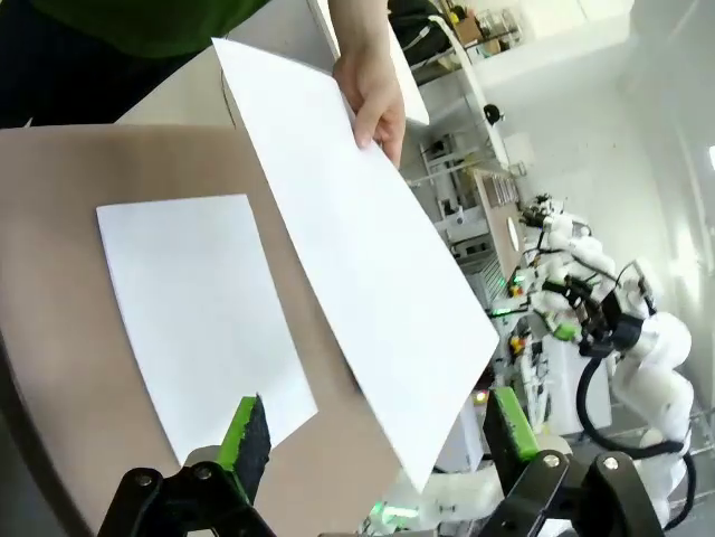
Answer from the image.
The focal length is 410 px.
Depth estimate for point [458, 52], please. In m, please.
about 2.976 meters
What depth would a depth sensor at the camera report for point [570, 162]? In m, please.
about 4.025 meters
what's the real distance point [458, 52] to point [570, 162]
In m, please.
about 1.979 meters
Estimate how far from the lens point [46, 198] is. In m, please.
about 0.273 meters
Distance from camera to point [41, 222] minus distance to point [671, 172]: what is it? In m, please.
about -2.746 meters
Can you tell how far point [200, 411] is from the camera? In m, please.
about 0.367 meters
